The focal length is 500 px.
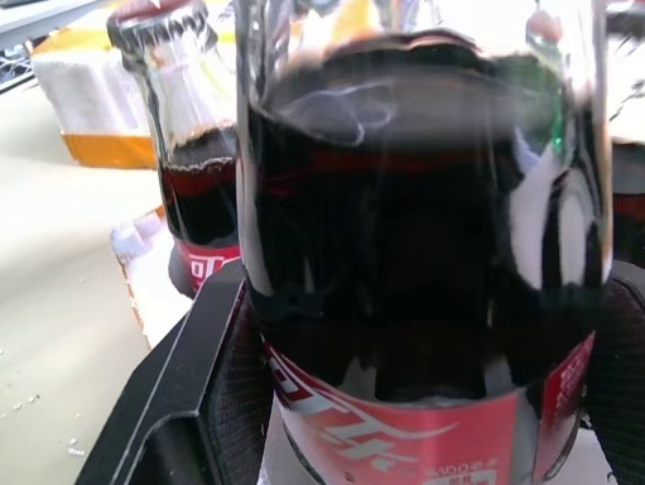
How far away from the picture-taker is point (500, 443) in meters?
0.06

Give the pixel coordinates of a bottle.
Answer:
(418, 251)

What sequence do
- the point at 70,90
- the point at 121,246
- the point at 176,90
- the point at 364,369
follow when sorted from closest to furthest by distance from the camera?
the point at 364,369, the point at 176,90, the point at 121,246, the point at 70,90

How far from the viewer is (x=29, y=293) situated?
317 mm

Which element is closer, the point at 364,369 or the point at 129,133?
the point at 364,369

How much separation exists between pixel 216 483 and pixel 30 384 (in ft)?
0.80

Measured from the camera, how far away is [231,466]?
0.209 ft

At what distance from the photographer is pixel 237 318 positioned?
70 mm

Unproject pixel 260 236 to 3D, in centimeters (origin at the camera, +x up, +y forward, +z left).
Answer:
(0.1, 6.4, 0.8)

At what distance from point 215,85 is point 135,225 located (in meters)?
0.08

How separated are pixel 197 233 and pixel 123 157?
0.29 metres

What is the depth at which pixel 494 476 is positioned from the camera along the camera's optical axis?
67mm

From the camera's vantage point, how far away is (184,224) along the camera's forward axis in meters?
0.16

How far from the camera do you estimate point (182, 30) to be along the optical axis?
13.5 centimetres

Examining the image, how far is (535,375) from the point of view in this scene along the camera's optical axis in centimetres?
6.0

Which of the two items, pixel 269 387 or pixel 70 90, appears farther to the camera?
pixel 70 90

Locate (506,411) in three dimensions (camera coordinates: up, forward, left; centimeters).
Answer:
(-2.1, 6.0, -2.3)

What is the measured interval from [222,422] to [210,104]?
0.353 feet
